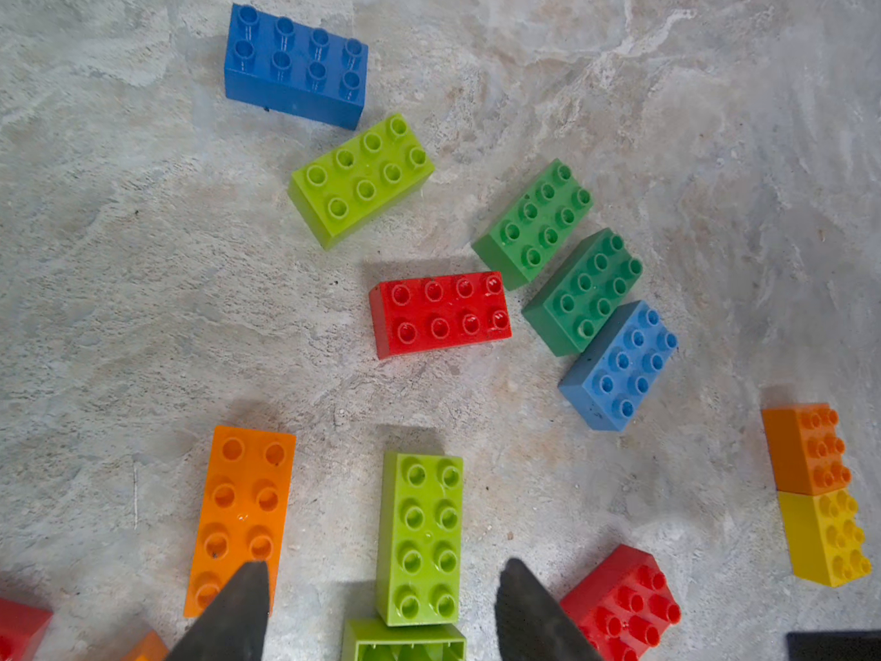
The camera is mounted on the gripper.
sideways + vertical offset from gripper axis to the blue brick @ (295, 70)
left 40mm and up 97mm

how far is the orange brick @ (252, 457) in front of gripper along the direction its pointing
approx. 63mm

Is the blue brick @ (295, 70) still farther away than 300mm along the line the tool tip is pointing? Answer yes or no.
no

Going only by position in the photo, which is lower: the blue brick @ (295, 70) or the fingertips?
the fingertips

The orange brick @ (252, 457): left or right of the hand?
left

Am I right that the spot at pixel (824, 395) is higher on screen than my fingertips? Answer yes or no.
yes

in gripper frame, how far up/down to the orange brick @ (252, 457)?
down 26mm

